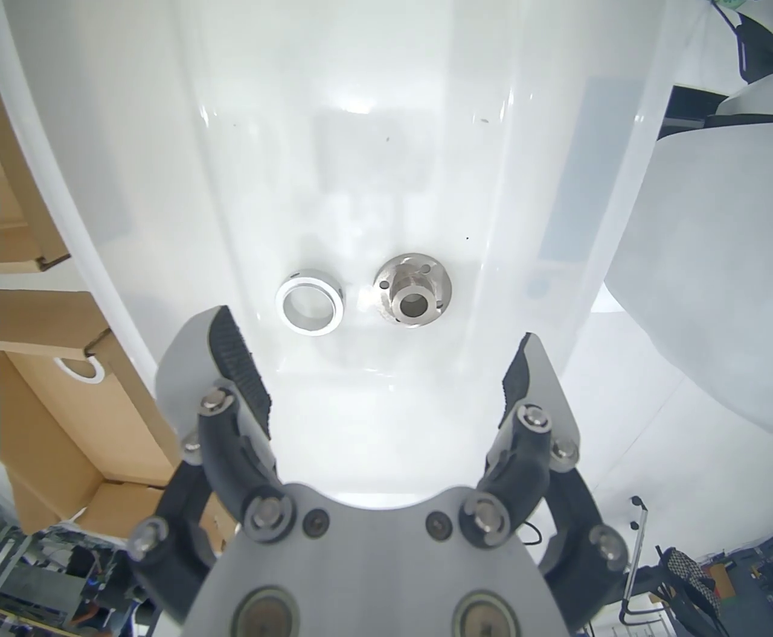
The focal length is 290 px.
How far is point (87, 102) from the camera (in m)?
0.149
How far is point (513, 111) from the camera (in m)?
0.152
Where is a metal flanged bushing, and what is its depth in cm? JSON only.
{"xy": [412, 286], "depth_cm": 18.4}
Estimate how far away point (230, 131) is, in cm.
16.0
